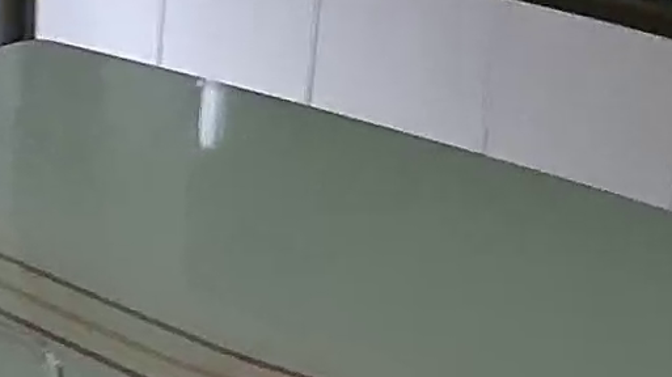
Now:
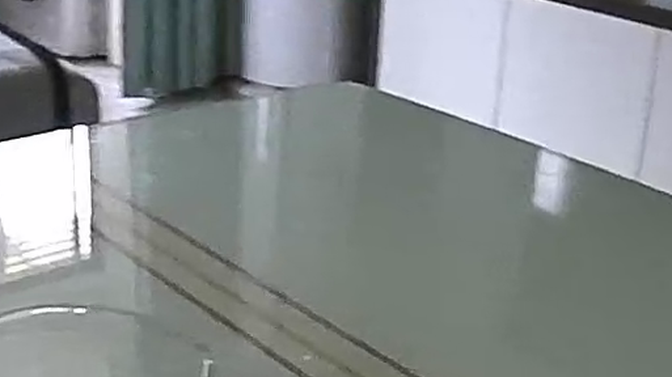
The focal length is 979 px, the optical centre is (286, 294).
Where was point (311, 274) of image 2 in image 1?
[57, 241]
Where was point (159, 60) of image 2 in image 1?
out of view
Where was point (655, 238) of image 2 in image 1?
[380, 170]
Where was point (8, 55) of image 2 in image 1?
out of view
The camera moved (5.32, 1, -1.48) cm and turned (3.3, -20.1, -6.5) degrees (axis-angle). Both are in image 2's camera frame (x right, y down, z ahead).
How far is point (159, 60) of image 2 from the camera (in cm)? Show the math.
In image 1: out of view, so can't triangulate
Depth ≈ 266.2 cm
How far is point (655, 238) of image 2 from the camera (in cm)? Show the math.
In image 1: (380, 170)
Lens distortion: too large to triangulate
Depth ≈ 65.4 cm
